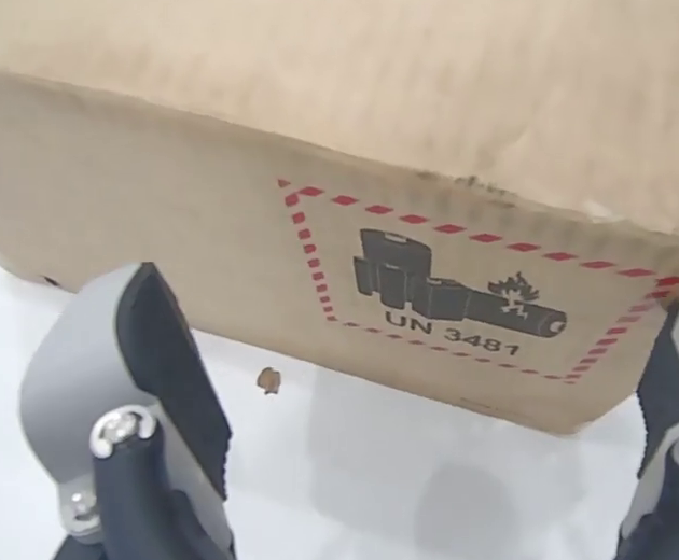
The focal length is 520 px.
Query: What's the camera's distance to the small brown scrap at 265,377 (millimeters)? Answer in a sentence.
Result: The small brown scrap at 265,377 appears at a camera distance of 254 millimeters.
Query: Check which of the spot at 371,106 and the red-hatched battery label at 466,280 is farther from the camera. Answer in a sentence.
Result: Comparing the red-hatched battery label at 466,280 and the spot at 371,106, the more distant object is the red-hatched battery label at 466,280.
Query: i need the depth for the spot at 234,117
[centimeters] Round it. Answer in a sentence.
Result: Seen from the camera, the spot at 234,117 lies at a depth of 10 centimeters.
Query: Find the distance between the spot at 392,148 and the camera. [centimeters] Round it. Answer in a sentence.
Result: Along the camera's viewing axis, the spot at 392,148 is 9 centimeters out.
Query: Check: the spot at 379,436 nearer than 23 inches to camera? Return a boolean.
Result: true
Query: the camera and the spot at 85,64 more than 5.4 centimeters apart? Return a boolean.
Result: true
